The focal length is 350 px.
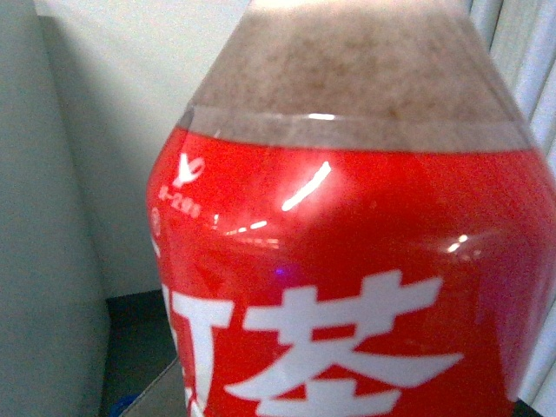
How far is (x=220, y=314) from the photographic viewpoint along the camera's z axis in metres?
0.099

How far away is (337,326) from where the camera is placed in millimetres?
91

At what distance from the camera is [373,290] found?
0.300ft

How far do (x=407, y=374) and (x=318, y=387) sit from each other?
24mm

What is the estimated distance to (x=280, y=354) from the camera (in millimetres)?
92

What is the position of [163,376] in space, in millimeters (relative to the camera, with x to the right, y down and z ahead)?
(-28, 39, 83)

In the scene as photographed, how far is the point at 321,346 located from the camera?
9.1cm

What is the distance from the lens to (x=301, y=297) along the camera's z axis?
0.302 feet

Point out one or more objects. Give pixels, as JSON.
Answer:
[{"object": "drink", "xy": [347, 260]}]

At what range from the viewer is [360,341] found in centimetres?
9.1

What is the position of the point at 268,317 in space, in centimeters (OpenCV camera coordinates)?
(-0.3, 2.8, 9.3)

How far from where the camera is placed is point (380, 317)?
9.1 cm
